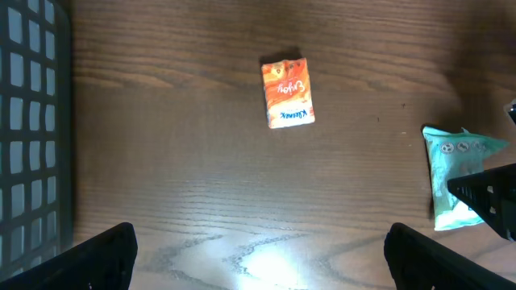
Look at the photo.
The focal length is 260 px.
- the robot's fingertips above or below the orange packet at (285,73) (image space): below
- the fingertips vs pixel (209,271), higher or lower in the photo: higher
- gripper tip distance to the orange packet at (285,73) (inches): 9.1
